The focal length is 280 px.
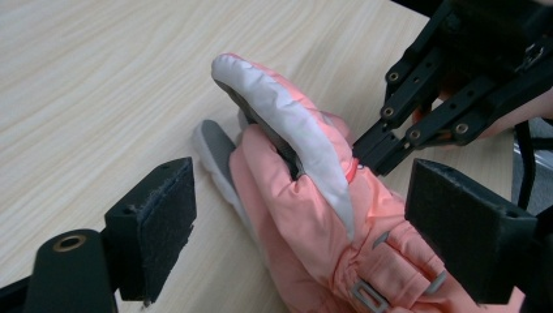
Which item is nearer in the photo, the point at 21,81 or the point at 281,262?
the point at 281,262

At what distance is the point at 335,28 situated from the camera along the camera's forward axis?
13.19 inches

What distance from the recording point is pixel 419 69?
0.163m

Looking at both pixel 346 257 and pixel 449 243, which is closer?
pixel 449 243

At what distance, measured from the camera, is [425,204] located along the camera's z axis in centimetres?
8.6

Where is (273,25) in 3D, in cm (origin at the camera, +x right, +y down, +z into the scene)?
(-0.4, -14.9, 32.0)

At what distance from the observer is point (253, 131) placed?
0.170 metres

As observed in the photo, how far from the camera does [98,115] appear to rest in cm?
22.3

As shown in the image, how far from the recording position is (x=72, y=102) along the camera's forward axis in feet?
0.742

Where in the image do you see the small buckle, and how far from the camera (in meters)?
(368, 295), 0.130 meters

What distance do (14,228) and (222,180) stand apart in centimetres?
12.8

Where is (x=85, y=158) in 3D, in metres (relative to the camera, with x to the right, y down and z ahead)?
(-0.138, 0.001, 0.203)

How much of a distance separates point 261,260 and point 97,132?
0.157m

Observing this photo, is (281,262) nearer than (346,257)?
No

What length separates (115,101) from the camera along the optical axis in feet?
0.765

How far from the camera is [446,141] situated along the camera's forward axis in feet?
0.512

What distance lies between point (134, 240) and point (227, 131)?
177 millimetres

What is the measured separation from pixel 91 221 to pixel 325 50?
26.8 centimetres
